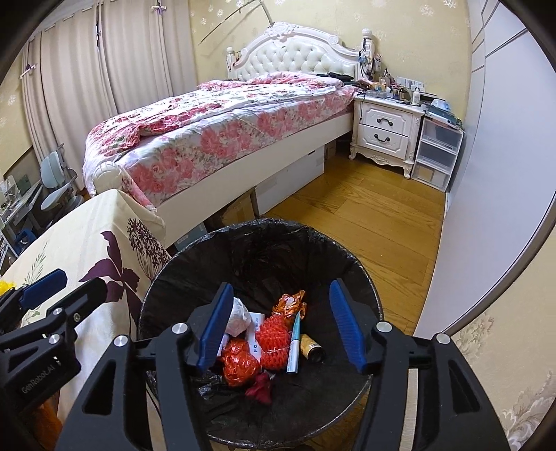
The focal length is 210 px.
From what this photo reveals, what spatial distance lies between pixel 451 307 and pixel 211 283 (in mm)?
580

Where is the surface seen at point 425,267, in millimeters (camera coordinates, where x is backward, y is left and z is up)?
(-842, -690, -164)

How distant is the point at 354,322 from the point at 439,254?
1.098 m

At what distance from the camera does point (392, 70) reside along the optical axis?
1229mm

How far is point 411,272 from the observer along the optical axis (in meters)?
0.838

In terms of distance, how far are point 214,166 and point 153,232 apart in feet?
1.301

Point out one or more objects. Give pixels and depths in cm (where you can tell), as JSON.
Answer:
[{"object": "black liner", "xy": [243, 232], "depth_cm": 28.8}, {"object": "teal tube", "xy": [294, 342], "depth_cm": 24.5}, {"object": "cloth-covered table", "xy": [87, 243]}, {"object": "small dark can", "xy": [311, 347], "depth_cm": 22.9}]

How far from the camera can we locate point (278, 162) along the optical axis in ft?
3.345

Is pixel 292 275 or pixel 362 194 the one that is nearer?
pixel 292 275

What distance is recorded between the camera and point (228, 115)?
0.696 metres

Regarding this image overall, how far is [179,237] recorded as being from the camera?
754 mm

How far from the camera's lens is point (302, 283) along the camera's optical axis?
317mm

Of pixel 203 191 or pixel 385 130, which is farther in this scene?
pixel 385 130

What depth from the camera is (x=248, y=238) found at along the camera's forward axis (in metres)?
0.292

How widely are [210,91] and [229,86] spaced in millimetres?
190

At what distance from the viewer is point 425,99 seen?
3.705 feet

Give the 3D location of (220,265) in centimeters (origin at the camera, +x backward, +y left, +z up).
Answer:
(-29.6, 8.6, -4.5)

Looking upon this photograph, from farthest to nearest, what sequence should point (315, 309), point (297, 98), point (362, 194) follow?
point (362, 194)
point (297, 98)
point (315, 309)
